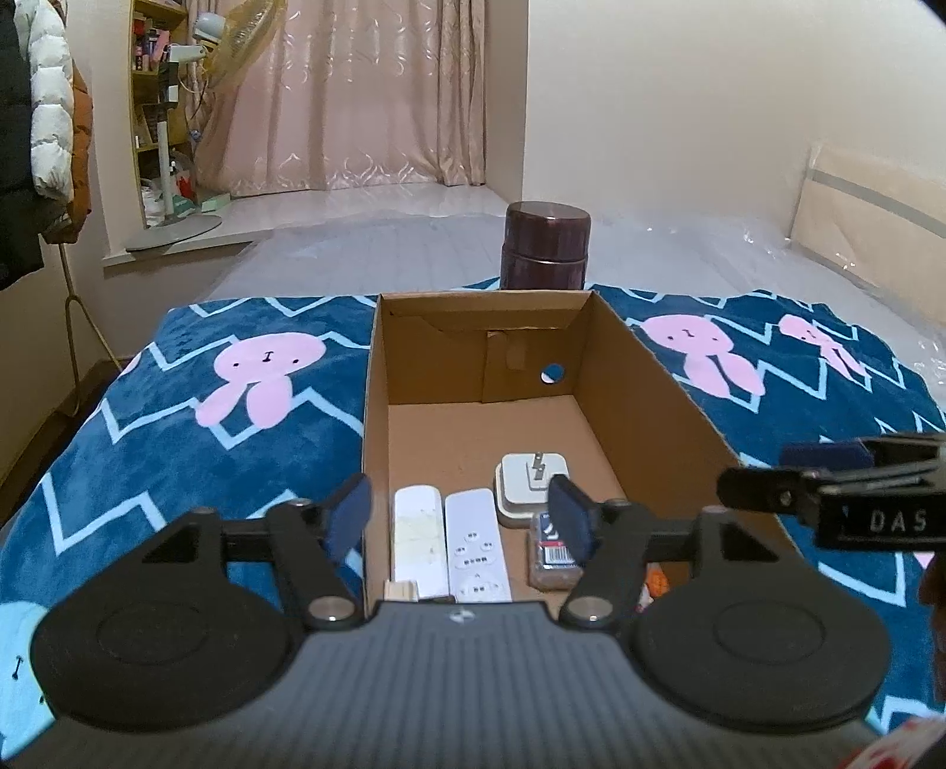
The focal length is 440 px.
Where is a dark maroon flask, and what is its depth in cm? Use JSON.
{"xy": [547, 246], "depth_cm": 50.8}
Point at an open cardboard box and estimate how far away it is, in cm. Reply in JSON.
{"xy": [646, 359], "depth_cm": 33.0}
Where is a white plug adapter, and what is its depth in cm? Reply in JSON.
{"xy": [530, 480], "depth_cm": 34.4}
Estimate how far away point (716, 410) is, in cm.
46.2
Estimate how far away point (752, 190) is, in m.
1.333
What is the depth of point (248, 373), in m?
0.506
